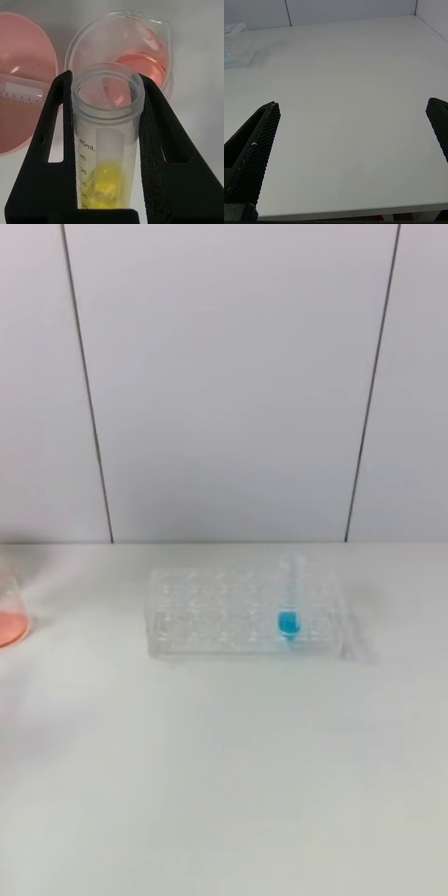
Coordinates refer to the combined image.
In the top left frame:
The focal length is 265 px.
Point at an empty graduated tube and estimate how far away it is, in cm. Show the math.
Pixel: (7, 87)
Endpoints: (4, 98), (9, 75)
Size in the image = sqrt((9 - 4)**2 + (98 - 75)**2) = 24 px
True size ~ 2.8 cm
Distance = focal length * true size / size in the image = 265 * 2.8 / 24 = 30.9 cm
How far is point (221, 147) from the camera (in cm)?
25.9
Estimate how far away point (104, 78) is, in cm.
11.9
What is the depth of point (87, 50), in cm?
21.9
